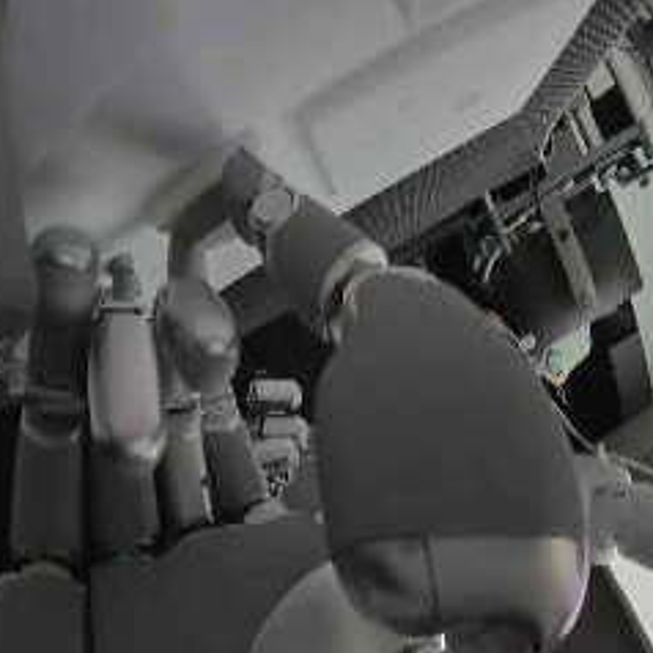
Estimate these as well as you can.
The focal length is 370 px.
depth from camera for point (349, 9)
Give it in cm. 8.7 cm.
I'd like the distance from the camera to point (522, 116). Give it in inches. 11.5 in.
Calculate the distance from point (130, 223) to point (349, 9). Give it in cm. 10.1 cm.
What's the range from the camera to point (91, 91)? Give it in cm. 6.3 cm.
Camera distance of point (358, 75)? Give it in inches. 4.6 in.
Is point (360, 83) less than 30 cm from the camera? Yep.
